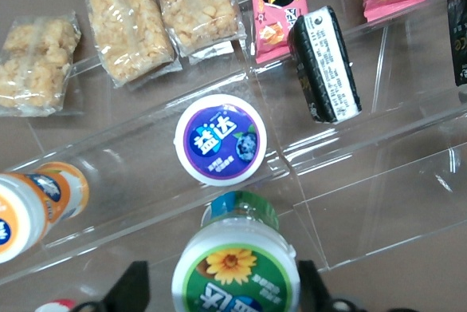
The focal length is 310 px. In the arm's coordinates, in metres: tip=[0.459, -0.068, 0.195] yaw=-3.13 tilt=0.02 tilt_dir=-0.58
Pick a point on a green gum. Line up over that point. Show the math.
Green gum: at (235, 289)
Going straight down, the gripper lands at: (225, 268)
Error right in the picture ≈ 0.006 m
Error up in the picture ≈ 0.004 m
Picture right, in the arm's axes = (cos(yaw), sin(yaw)) = (cos(-3.13), sin(-3.13)) = (-1.000, -0.012)
Picture up, in the arm's axes = (-sin(yaw), cos(yaw)) = (0.012, -1.000)
Move = error right × picture right + error up × picture up = 0.006 × (-1.000, -0.012) + 0.004 × (0.012, -1.000) = (-0.006, -0.004) m
New position = tip + move = (0.459, -0.068) + (-0.006, -0.004) = (0.453, -0.072) m
Length of the move = √((-0.006)² + (-0.004)²) = 0.007 m
Lined up to begin with (within 0.02 m)? 0.007 < 0.02, so yes
